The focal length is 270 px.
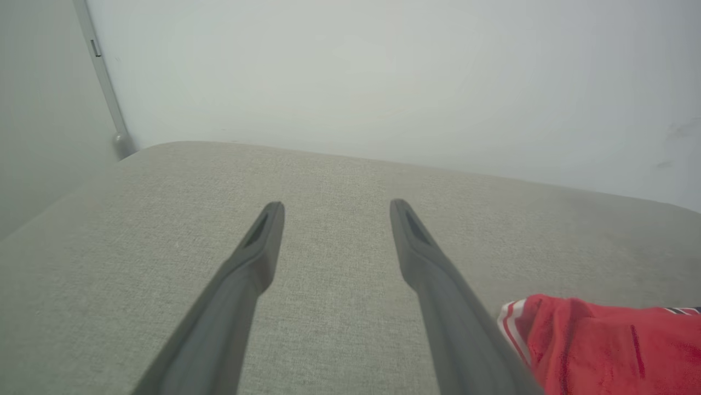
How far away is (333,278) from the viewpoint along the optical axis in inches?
9.83

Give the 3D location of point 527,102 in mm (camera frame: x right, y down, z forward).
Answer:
(398, -188, 594)

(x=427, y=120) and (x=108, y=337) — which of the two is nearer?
(x=108, y=337)

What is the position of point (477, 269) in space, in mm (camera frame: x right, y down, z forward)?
(132, 85, 274)

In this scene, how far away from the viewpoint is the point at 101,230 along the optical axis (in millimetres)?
274

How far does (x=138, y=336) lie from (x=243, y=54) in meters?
0.58

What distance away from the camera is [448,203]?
14.64 inches

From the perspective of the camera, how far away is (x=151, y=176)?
36.7 centimetres

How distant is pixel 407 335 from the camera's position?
21.3 cm

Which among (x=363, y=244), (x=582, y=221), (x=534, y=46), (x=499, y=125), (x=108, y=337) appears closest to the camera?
(x=108, y=337)

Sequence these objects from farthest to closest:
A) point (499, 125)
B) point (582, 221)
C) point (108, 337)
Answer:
point (499, 125), point (582, 221), point (108, 337)

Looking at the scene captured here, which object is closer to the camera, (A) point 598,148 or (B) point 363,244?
(B) point 363,244

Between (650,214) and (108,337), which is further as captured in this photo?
(650,214)

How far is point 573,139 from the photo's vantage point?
626 millimetres

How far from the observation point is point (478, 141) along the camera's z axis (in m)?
0.65

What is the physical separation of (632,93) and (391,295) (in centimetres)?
73.6

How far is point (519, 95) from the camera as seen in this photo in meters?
0.59

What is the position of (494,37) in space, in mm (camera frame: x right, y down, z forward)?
(293, -300, 534)

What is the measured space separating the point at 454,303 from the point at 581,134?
77.8cm

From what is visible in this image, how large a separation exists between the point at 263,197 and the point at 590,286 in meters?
0.38

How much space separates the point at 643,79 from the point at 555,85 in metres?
0.19

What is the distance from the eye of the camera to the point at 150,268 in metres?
0.24

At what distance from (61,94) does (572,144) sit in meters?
1.16
